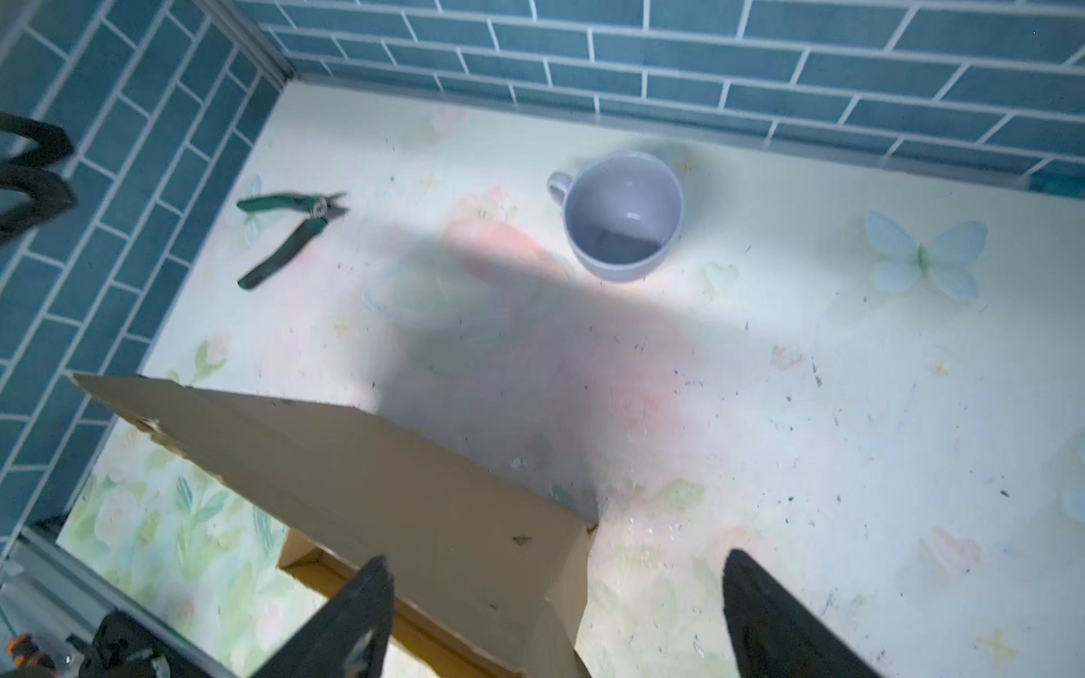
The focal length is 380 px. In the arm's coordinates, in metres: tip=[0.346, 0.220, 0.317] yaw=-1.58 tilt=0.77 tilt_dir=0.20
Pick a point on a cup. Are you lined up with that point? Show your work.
Cup: at (623, 203)
Going straight down, the gripper lands at: (608, 495)
Offset right in the picture ≈ 0.028 m
Offset up in the picture ≈ 0.296 m
Picture right, in the arm's axes = (cos(yaw), sin(yaw)) = (cos(-1.58), sin(-1.58)) = (-0.009, -1.000)
Picture up, in the arm's axes = (-sin(yaw), cos(yaw)) = (1.000, -0.009)
Move = offset right * picture right + offset up * picture up = 0.028 * (-0.009, -1.000) + 0.296 * (1.000, -0.009) = (0.296, -0.031) m
Goal = tip + move = (0.346, 0.220) + (0.296, -0.031) = (0.642, 0.189) m
Length of the move = sqrt(0.296^2 + (-0.031)^2) = 0.298 m
Lined up (within 0.02 m)? 0.298 >= 0.02, so no
